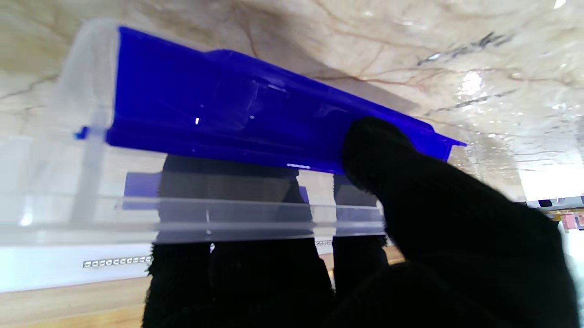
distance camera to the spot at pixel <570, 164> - 0.289 m
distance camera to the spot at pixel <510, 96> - 0.135 m
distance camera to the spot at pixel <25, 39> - 0.088 m
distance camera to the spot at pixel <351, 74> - 0.113 m
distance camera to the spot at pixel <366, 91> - 0.127 m
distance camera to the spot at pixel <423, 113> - 0.153 m
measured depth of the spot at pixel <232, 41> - 0.092 m
